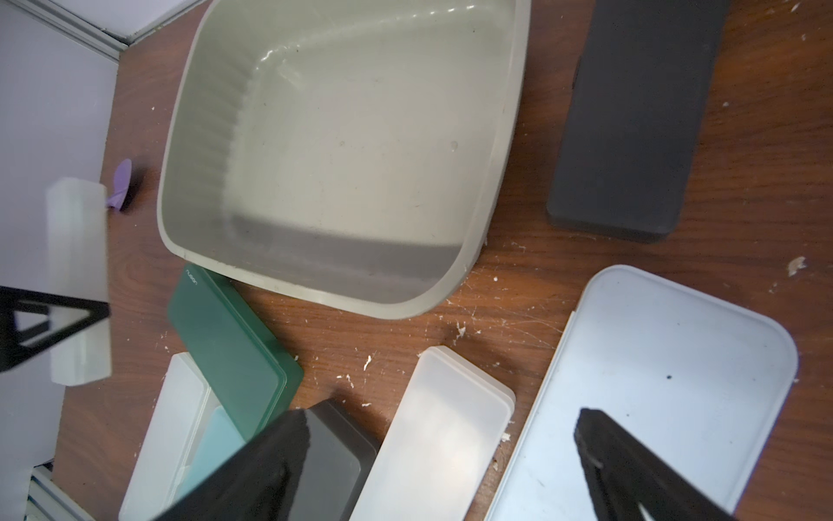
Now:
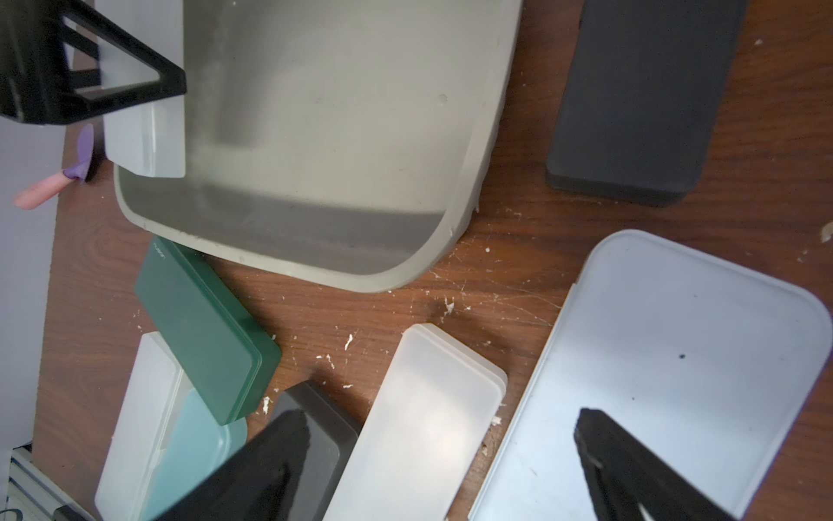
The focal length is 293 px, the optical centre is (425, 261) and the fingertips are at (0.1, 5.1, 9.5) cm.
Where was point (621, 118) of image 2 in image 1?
[609, 167]
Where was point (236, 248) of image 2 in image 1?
[266, 276]
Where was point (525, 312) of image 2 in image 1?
[530, 336]
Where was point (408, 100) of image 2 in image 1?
[422, 144]
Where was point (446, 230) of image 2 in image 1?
[463, 263]
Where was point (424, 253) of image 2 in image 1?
[444, 283]
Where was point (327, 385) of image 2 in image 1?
[347, 403]
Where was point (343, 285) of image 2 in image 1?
[366, 312]
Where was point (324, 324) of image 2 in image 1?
[345, 346]
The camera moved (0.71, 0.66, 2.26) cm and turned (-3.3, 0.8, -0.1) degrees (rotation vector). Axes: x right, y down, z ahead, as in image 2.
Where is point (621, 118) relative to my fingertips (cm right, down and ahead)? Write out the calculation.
In image 1: (609, 167)
Lens distortion: small
Corrected for the turn = (609, 167) rotated by (3.3, -0.8, 0.1) degrees = (607, 149)
Disparity in y = 149 - 118 = 31 px
Pixels from centre = 149 - 261 = -112 px
Depth = (focal length × move down - pixels from centre × move ahead) / disparity = (293 × 0.66 - (-112) × 2.26) / 31 = (193.38 - (-253.12)) / 31 = 446.5 / 31 = 14.4 cm
Right of the camera ≈ 9.6 cm
Down from the camera ≈ -6.6 cm
Offset = (right, down, depth) - fingertips = (9.6, -6.6, 14.4) - (0.1, 5.1, 9.5) = (9.5, -11.7, 4.9) cm
Between the fingers? no
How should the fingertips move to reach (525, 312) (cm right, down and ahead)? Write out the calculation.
In image 1: (530, 336)
Lens distortion: small
Corrected for the turn = (530, 336) rotated by (3.3, -0.8, 0.1) degrees = (524, 318)
Disparity in y = 318 - 312 = 6 px, too small to triangulate
Depth by eye ≈ 18.0 cm
Right of the camera ≈ 6.1 cm
Down from the camera ≈ 2.9 cm
Offset = (right, down, depth) - fingertips = (6.1, 2.9, 18.0) - (0.1, 5.1, 9.5) = (6.0, -2.2, 8.5) cm
Between the fingers? no
